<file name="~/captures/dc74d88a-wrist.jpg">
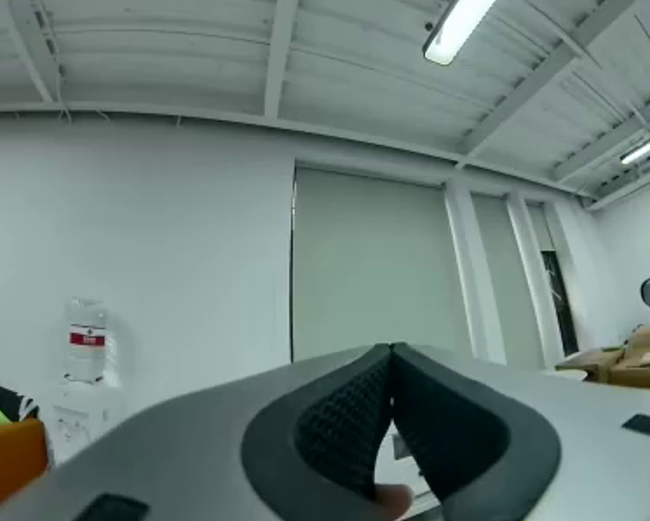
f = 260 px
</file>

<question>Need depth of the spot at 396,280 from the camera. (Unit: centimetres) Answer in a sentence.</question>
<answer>The range from the camera to the spot at 396,280 is 209 cm.</answer>
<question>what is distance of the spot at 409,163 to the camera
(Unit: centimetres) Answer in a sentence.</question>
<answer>The camera sees the spot at 409,163 at a depth of 227 cm.</answer>
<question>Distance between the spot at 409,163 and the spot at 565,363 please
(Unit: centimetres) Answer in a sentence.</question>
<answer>The direct distance between the spot at 409,163 and the spot at 565,363 works out to 245 cm.</answer>
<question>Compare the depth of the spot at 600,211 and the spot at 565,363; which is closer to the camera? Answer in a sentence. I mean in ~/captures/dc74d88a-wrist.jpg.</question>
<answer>Checking the spot at 600,211 against the spot at 565,363, the one with less depth is the spot at 565,363.</answer>
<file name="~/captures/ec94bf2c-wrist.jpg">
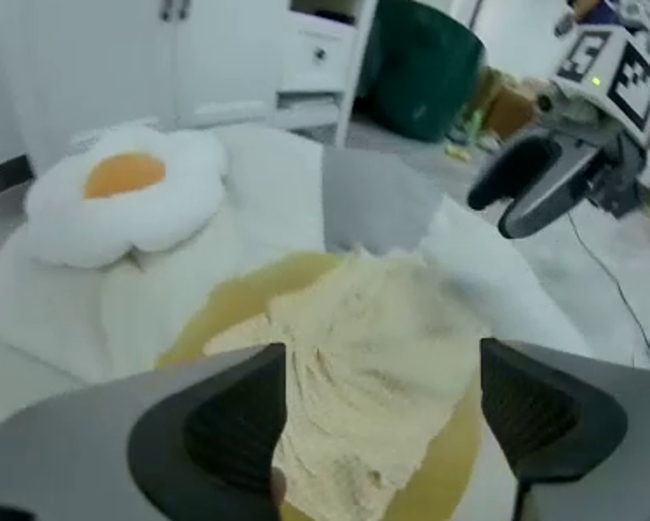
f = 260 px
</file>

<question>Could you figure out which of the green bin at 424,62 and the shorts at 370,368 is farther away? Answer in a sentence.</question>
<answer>When the green bin at 424,62 and the shorts at 370,368 are compared by camera distance, the farther is the green bin.</answer>
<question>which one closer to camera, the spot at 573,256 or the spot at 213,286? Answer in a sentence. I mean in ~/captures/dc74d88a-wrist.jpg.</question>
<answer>Of the spot at 573,256 and the spot at 213,286, the lower depth value goes to the spot at 213,286.</answer>
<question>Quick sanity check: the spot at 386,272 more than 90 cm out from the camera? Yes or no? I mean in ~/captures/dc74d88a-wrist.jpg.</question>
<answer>Yes.</answer>
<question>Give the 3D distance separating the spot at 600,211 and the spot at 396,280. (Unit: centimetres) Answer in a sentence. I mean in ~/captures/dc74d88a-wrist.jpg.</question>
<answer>A straight line from the spot at 600,211 to the spot at 396,280 would be 415 cm long.</answer>
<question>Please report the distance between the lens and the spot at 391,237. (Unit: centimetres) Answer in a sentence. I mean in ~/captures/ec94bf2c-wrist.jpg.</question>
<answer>The camera sees the spot at 391,237 at a depth of 43 cm.</answer>
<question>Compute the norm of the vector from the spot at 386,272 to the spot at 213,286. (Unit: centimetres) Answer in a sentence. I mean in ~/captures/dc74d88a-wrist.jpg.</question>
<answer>From the spot at 386,272 to the spot at 213,286 it is 125 cm.</answer>
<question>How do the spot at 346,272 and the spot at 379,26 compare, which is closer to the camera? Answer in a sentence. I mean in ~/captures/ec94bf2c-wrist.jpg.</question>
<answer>Checking the spot at 346,272 against the spot at 379,26, the one with less depth is the spot at 346,272.</answer>
